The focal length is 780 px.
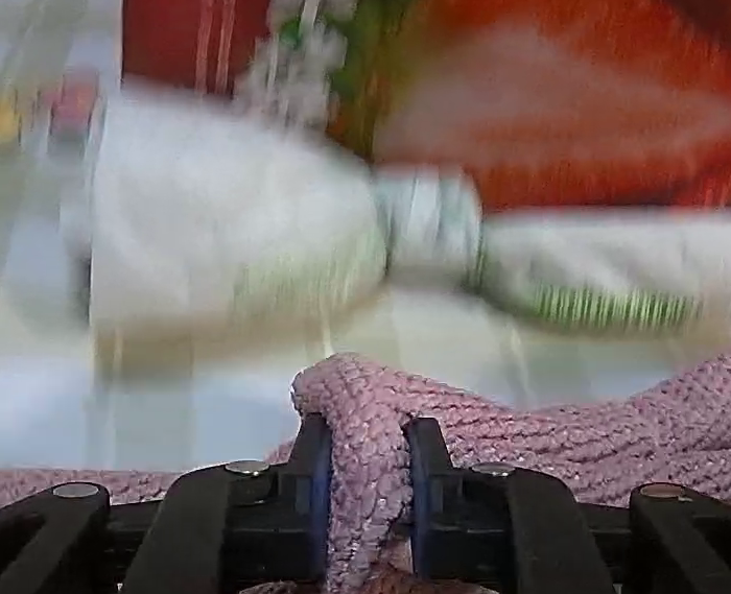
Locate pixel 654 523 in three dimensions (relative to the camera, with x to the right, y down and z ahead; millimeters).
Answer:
(34, 27, 87)

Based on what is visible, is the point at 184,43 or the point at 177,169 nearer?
the point at 177,169

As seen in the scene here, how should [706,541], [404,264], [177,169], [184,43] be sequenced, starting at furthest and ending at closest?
[404,264] → [184,43] → [177,169] → [706,541]

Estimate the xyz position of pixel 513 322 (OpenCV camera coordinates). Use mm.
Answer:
(50, 9, 266)

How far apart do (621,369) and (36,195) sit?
0.215 metres

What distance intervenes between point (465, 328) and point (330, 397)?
118mm

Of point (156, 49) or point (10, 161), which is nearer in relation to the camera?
point (156, 49)

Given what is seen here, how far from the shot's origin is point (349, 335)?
248mm

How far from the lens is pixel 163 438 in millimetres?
210

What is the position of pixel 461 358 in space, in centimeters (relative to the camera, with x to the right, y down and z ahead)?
(3.1, 2.0, 25.1)

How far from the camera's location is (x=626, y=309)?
261 mm

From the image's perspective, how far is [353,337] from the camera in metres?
0.248

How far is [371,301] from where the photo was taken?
26.0 cm

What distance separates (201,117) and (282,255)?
48 mm

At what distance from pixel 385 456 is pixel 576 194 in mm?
187

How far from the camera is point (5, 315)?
0.224 meters

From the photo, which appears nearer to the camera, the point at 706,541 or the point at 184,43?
the point at 706,541

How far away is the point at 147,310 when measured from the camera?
0.214m

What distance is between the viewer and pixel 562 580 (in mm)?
74

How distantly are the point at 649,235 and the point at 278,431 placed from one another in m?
0.142

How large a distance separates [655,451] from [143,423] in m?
0.135

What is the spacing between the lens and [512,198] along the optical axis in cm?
29.3

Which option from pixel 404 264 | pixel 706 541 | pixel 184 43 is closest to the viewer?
pixel 706 541
